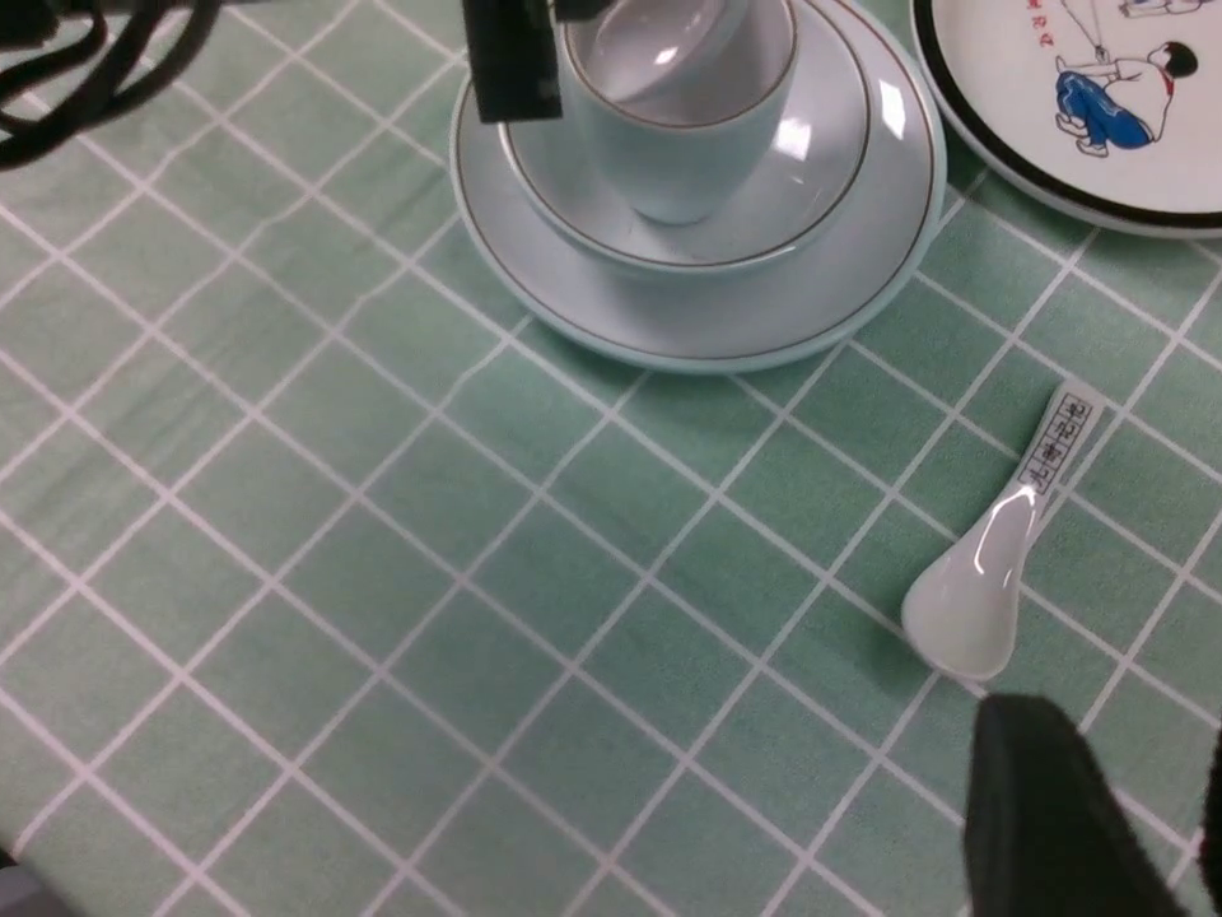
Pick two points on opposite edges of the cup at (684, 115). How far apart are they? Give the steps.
Real size: about 6.7 cm
Edges: (578, 131), (786, 100)
Size in the image = sqrt((786 - 578)^2 + (131 - 100)^2) = 210 px
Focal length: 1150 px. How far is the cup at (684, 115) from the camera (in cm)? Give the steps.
Depth = focal length * real size / size in the image = 1150 * 6.7 / 210 = 36.7 cm
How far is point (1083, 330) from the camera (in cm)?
43.4
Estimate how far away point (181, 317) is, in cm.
41.2
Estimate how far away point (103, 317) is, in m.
0.41
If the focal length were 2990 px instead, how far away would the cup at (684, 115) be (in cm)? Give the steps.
Depth = focal length * real size / size in the image = 2990 * 6.7 / 210 = 95.4 cm
